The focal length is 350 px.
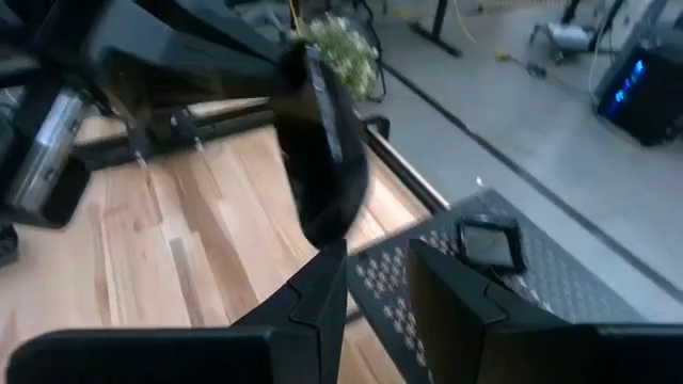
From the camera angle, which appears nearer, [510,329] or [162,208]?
[510,329]

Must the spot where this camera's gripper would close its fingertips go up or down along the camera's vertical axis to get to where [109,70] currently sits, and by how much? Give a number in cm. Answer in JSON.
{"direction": "up", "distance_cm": 6.3}

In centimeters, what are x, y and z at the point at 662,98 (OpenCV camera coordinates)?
(194.6, -57.9, 213.4)

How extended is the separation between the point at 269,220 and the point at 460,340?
20.89 inches

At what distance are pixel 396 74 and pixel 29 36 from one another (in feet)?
9.298

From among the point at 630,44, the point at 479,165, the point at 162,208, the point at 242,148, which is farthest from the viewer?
the point at 630,44

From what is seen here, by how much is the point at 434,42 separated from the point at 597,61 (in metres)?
1.395

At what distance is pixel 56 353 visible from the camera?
35mm

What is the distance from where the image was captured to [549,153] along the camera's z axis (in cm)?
215.6

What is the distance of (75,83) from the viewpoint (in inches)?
5.16

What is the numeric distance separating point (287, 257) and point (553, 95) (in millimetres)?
2853

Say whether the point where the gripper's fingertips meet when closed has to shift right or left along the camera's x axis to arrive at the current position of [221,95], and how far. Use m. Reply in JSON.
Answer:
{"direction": "left", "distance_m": 0.068}

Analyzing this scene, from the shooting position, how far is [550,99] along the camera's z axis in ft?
8.623

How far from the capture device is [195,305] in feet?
1.527

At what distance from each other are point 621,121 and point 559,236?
51.82 inches

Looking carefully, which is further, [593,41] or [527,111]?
[593,41]

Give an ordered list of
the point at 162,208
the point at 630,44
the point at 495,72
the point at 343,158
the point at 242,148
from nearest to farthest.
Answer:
1. the point at 343,158
2. the point at 162,208
3. the point at 242,148
4. the point at 630,44
5. the point at 495,72

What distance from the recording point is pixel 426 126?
2.282 meters

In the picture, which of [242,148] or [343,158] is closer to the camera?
[343,158]

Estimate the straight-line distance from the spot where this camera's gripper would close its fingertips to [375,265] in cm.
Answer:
24.5

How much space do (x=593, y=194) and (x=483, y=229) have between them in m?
1.965

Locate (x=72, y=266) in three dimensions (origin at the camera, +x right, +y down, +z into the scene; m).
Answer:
(-0.400, 0.107, 0.495)

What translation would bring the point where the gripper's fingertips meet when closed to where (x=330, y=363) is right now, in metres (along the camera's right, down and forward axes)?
(-0.014, 0.017, -0.038)

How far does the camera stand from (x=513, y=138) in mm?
2246

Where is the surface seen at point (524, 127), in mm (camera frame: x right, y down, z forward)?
(1193, -438, 2344)

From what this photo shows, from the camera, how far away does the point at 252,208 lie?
592mm

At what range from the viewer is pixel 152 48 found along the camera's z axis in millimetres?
132
